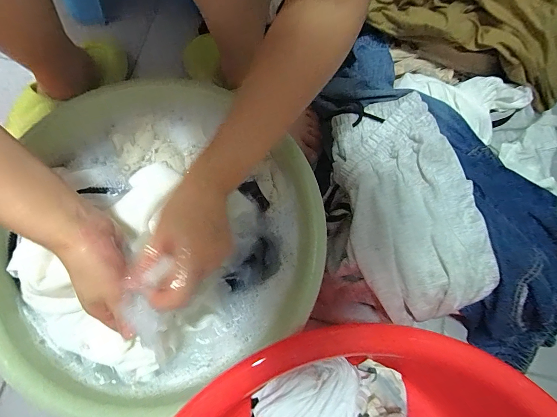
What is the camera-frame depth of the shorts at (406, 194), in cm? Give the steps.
Opposite edges: (372, 103), (444, 315)
Physical span parallel to the image plane ≈ 29.5 cm
Apparent span = √((444 − 372)² + (315 − 103)²) = 224 px
Focal length ≈ 310 px
Depth = focal length × physical span ÷ apparent span = 310 × 29.5 ÷ 224 = 40.8 cm
